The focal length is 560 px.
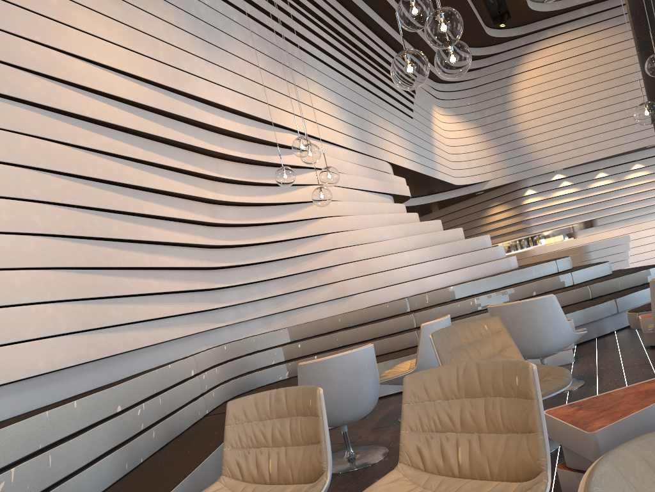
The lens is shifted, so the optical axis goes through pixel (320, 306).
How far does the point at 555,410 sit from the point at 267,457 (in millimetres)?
1362

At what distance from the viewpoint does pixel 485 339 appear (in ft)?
11.9

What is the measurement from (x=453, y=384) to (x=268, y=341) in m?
3.96

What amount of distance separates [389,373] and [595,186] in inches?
428

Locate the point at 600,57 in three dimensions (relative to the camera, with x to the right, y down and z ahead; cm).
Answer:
(617, -549, 1244)

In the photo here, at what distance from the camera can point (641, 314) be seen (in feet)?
16.5

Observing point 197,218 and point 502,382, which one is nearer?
point 502,382

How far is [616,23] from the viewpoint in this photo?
12.3 m

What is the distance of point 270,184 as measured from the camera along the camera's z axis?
565 centimetres

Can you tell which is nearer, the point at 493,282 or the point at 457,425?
the point at 457,425

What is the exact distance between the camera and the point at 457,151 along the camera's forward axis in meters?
12.9

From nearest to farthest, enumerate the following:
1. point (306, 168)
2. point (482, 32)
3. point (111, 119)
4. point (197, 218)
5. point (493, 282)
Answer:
point (111, 119)
point (197, 218)
point (306, 168)
point (493, 282)
point (482, 32)

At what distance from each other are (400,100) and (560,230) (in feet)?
21.2

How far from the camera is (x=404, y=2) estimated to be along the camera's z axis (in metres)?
2.58

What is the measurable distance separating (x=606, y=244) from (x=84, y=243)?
1231cm

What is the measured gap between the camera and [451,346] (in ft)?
11.7

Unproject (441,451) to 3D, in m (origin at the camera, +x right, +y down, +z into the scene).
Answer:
(0.45, 0.55, 2.13)

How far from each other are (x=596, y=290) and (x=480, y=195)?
7.99 meters

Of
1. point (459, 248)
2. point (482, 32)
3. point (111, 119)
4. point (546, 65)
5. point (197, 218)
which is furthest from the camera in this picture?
point (546, 65)

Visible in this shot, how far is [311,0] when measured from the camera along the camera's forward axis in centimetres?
725

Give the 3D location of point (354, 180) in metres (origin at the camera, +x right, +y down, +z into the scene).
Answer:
(0.42, -1.57, 7.00)

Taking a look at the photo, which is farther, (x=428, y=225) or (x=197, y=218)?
(x=428, y=225)

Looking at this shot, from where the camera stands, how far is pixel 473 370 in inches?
84.0
